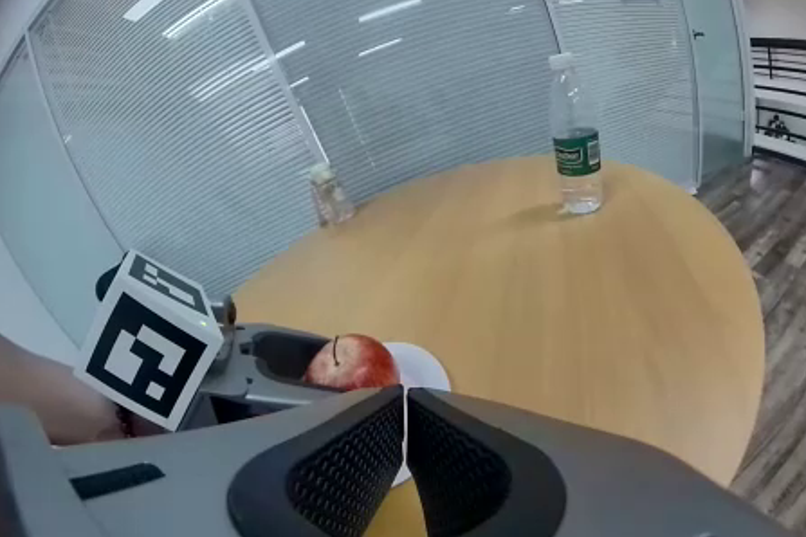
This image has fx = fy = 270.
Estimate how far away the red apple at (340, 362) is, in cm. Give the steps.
Real span ≈ 6.7 cm
Endpoints: (309, 366), (392, 357)
Span in pixels = sqrt((392 - 309)^2 + (366 - 357)^2) = 83 px
Depth = focal length * real span / span in pixels = 270 * 6.7 / 83 = 21.8 cm
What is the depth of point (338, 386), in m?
0.183
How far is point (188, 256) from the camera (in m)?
1.007
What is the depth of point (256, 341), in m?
0.201
